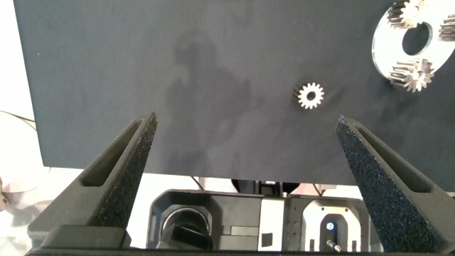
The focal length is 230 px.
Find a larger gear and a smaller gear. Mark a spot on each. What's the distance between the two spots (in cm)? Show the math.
Larger gear: at (405, 17), depth: about 32.3 cm
Smaller gear: at (308, 93), depth: about 37.2 cm
Offset across the image: about 15.7 cm
Depth offset = 37.2 - 32.3 = 4.9 cm
Straight-line distance = sqrt(offset across the image^2 + depth offset^2) = sqrt(15.7^2 + 4.9^2) = 16.4 cm
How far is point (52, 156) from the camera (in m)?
0.382
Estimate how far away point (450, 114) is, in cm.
42.4
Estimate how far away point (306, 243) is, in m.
0.523
